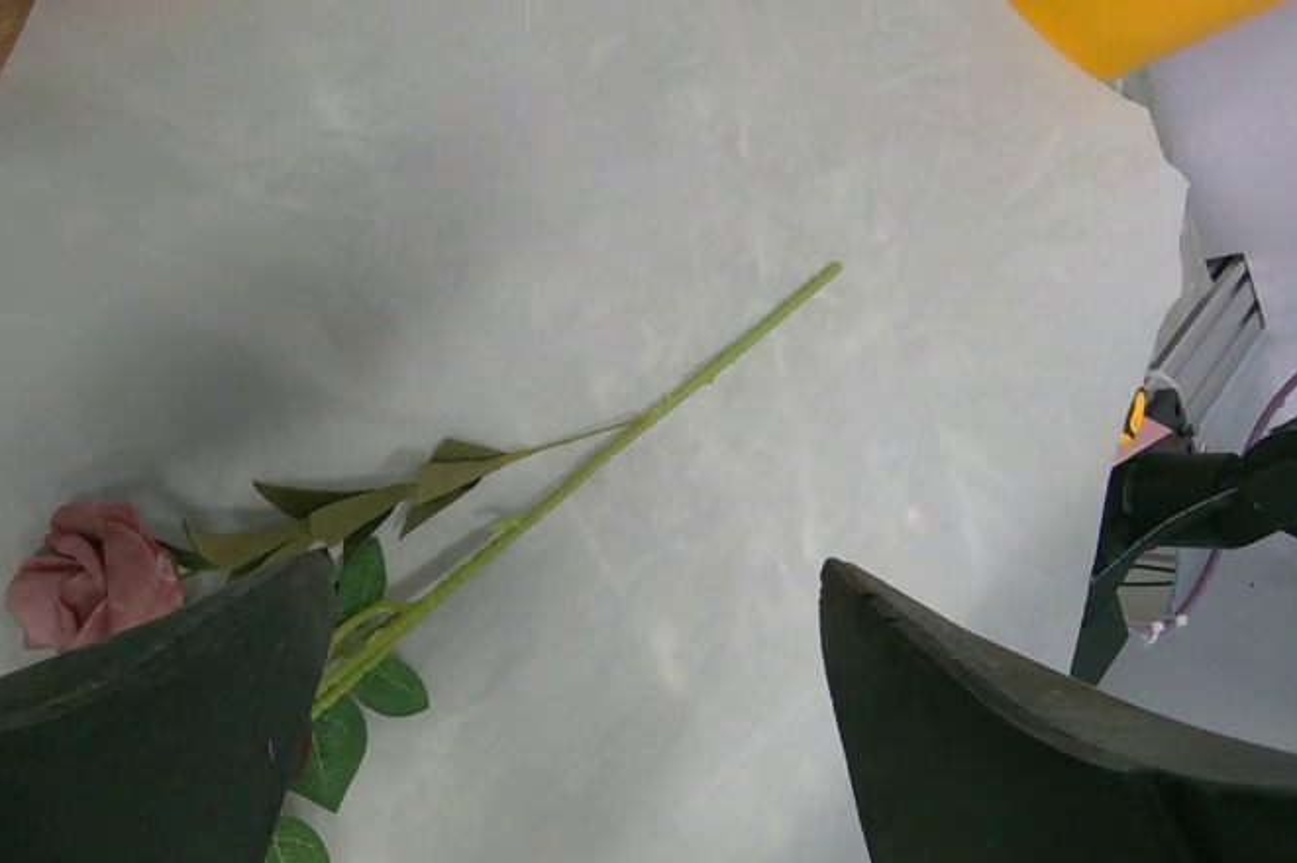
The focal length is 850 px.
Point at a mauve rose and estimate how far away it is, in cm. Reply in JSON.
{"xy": [99, 583], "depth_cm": 21.8}
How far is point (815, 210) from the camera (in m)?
0.42
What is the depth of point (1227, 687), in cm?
67.8
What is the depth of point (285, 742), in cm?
12.9
